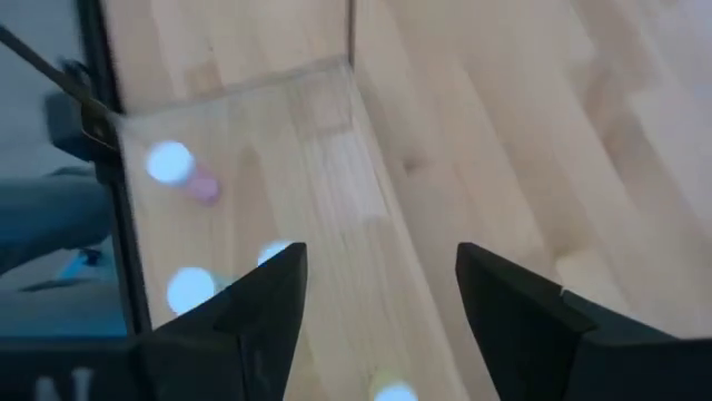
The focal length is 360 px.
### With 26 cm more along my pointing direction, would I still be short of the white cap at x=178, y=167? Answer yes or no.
No

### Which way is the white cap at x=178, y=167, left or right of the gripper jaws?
Left, no doubt.

